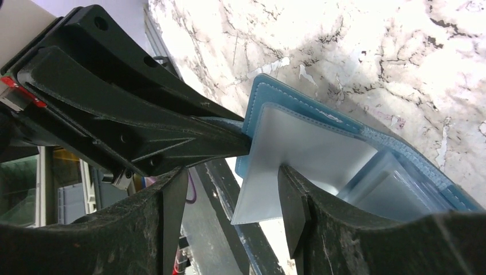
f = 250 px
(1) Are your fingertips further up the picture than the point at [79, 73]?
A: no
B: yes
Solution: A
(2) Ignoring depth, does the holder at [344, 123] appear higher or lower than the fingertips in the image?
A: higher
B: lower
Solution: A
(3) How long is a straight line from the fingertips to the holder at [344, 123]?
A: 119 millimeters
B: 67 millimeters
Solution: B
